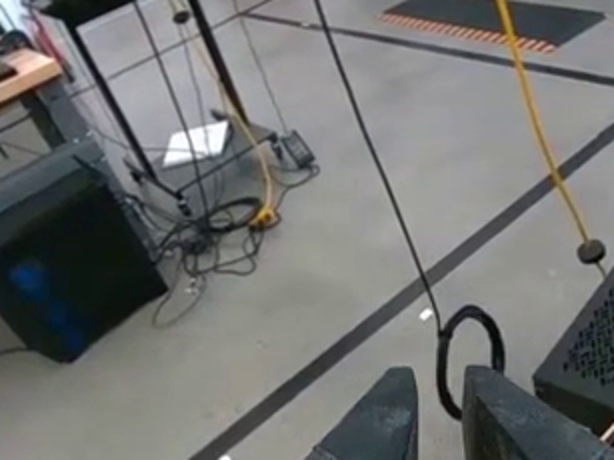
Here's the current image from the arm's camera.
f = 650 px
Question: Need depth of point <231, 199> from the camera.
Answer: 2.78m.

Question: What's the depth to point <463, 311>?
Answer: 1.49m.

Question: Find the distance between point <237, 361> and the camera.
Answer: 2.03m.

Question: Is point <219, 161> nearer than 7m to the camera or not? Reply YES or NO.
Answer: YES.

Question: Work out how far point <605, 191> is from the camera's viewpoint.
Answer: 2.12m.

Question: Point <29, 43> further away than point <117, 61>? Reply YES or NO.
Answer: NO.

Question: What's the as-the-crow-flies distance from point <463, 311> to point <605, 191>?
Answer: 0.96m.

